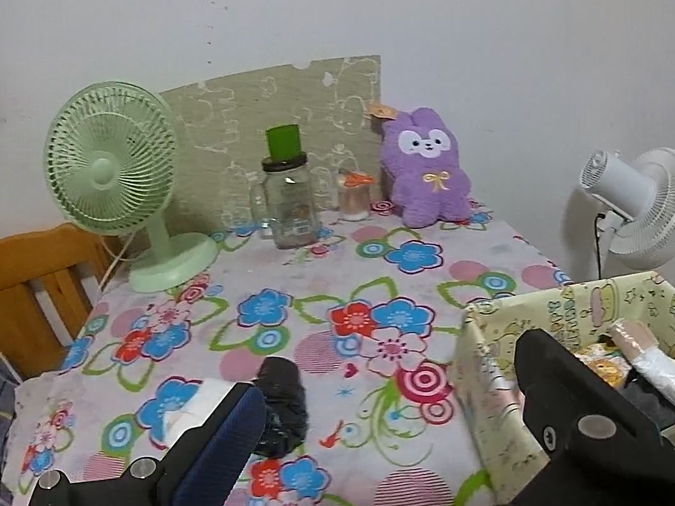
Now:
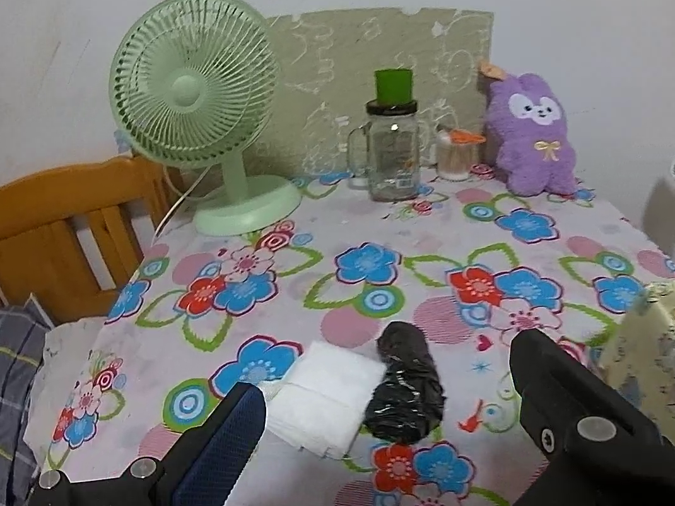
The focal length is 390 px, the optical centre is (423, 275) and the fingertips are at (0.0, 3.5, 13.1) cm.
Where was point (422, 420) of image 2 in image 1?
[282, 438]
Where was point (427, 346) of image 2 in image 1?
[299, 376]
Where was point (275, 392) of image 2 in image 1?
[176, 420]
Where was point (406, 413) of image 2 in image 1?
[269, 432]
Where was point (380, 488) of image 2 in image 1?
[254, 494]
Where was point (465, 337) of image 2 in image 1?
[335, 367]
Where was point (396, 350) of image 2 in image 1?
[261, 381]
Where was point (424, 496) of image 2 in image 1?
[286, 501]
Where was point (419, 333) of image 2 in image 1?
[292, 365]
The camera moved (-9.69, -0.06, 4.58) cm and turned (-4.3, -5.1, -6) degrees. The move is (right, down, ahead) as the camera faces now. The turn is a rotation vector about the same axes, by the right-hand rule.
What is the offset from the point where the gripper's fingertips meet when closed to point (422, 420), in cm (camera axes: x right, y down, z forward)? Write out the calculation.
In image 1: (282, 438)
Lens distortion: too large to triangulate
Estimated depth ≈ 24.0 cm
Right of the camera ≈ 0.0 cm
Down from the camera ≈ 9.4 cm
From the fingertips = (right, down, depth) − fingertips = (0.0, 9.4, 24.0) − (0.0, 3.5, 13.1) = (0.0, 5.9, 10.9) cm
Between the fingers? no
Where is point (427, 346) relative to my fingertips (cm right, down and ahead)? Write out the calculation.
In image 1: (299, 376)
Lens distortion: too large to triangulate
Estimated depth ≈ 30.7 cm
Right of the camera = (x − centre x) × depth ÷ focal length = (427 − 423) × 30.7 ÷ 390 = 0.3 cm
Down from the camera = (y − centre y) × depth ÷ focal length = (346 − 275) × 30.7 ÷ 390 = 5.6 cm
From the fingertips = (right, down, depth) − fingertips = (0.3, 5.6, 30.7) − (0.0, 3.5, 13.1) = (0.3, 2.1, 17.6) cm
Between the fingers? no
